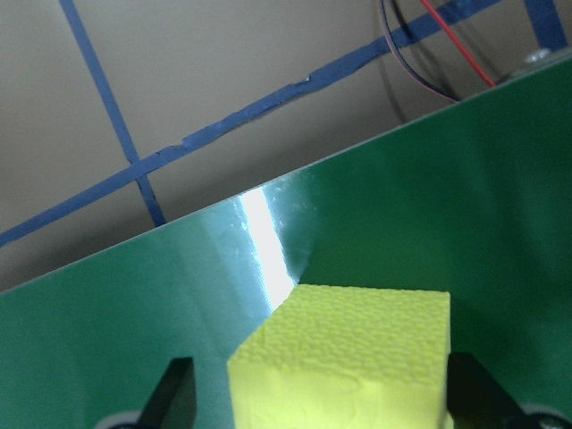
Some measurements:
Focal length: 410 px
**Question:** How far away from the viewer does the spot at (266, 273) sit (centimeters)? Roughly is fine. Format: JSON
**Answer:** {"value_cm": 18}

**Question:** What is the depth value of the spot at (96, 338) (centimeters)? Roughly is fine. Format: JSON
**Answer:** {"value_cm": 22}

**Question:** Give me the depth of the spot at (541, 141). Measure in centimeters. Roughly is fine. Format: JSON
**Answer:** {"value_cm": 13}

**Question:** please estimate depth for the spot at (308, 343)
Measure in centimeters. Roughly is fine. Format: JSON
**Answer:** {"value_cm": 13}

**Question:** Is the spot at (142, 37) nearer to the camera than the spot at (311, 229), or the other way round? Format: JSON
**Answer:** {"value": "spot at (311, 229)"}

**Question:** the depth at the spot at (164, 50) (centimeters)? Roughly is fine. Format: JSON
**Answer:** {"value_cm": 25}

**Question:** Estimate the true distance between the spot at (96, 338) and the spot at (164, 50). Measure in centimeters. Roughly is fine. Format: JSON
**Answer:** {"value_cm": 17}

